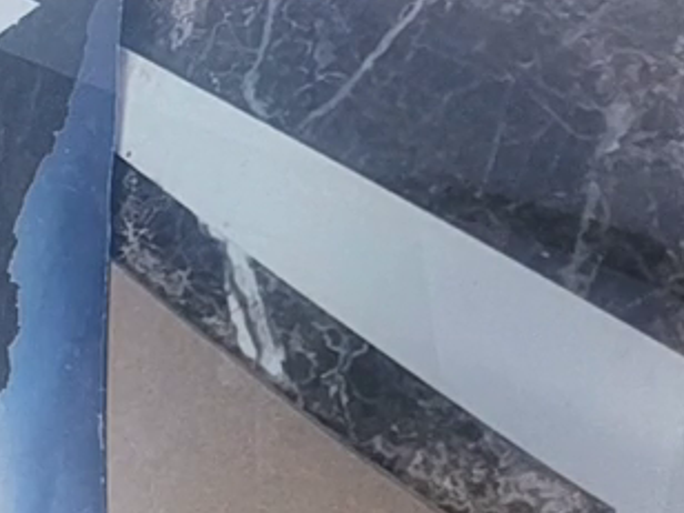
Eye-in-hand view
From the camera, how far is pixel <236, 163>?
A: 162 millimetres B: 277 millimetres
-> A
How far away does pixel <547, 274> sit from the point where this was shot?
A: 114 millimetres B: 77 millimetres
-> A
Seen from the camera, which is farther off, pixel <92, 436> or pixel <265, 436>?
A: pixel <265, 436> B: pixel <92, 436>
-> B
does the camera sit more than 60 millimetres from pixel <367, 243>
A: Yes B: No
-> A
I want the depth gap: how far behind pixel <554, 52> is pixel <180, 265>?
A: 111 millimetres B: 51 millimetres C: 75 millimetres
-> B
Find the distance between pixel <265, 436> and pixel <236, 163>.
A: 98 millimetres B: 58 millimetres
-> B
